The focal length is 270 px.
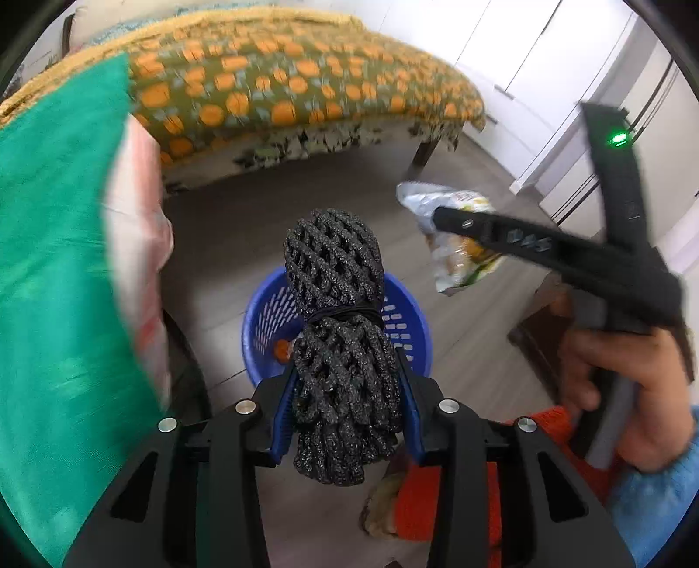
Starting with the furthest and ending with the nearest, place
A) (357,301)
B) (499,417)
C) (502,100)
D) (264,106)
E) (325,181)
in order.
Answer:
(502,100)
(325,181)
(499,417)
(264,106)
(357,301)

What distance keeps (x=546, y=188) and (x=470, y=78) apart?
36.24 inches

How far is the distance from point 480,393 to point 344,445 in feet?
2.33

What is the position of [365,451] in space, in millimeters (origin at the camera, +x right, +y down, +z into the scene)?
(6, 56, 84)

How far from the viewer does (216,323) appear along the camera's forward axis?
1.780 feet

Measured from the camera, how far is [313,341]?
102mm

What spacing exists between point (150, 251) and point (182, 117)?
361 mm

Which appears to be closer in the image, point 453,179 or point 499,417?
point 499,417

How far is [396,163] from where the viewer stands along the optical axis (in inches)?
41.10

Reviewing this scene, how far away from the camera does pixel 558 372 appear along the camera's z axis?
68.1 centimetres

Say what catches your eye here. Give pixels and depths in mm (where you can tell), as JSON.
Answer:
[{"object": "black band", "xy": [370, 314]}, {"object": "floor", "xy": [466, 338], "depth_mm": 713}]

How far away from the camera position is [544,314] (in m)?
0.66

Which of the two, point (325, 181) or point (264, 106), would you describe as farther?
point (325, 181)

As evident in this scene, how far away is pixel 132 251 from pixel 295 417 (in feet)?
0.34

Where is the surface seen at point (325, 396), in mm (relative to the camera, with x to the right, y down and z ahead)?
(-8, 36, 89)

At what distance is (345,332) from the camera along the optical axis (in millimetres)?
101

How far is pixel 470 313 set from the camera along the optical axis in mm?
759

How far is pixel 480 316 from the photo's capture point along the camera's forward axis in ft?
2.52
